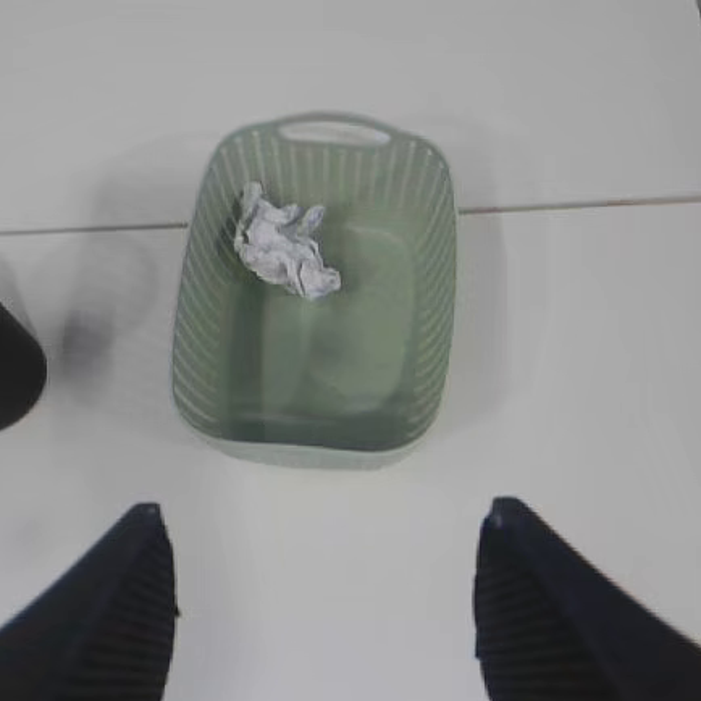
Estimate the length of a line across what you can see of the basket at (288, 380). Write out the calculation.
Real size: about 15.9 cm
Edge pixels: (184, 275), (453, 305)
Apparent size = sqrt((453 - 184)^2 + (305 - 275)^2) = 271 px
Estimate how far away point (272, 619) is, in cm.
46.8
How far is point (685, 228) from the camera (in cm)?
55.6
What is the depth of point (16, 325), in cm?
48.8
